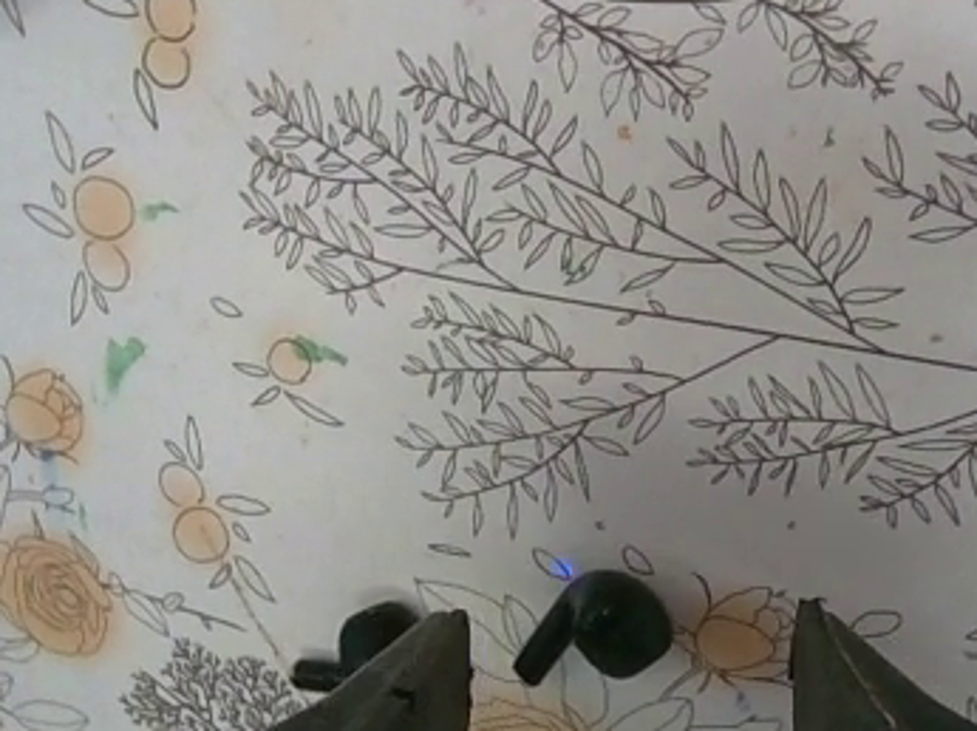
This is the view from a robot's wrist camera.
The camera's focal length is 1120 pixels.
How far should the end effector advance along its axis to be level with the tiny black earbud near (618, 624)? It's 2.0cm.
